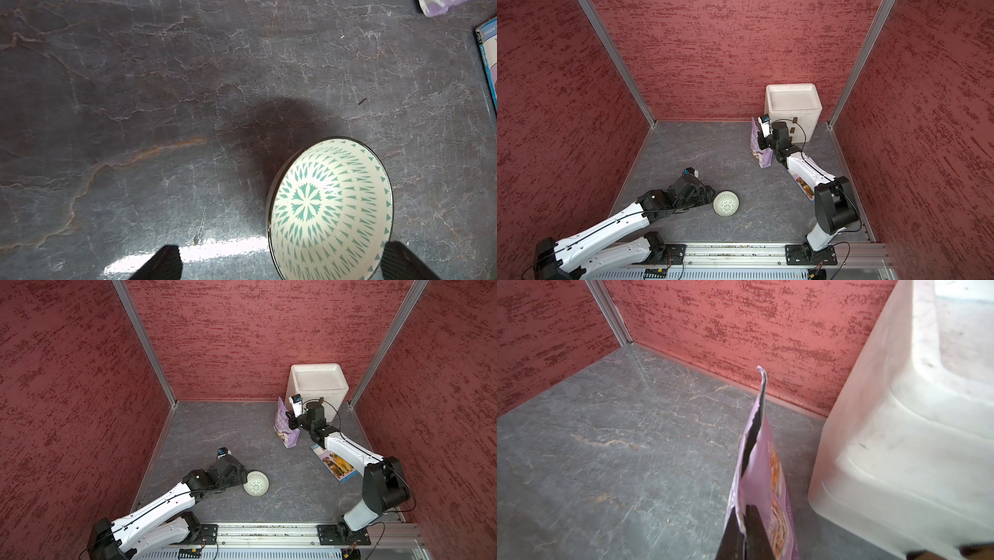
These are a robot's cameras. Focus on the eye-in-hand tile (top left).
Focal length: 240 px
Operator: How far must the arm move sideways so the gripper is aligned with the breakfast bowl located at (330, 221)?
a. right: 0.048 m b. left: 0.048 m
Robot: a
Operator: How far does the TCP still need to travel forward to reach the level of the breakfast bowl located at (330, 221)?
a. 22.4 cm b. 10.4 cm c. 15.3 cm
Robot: b
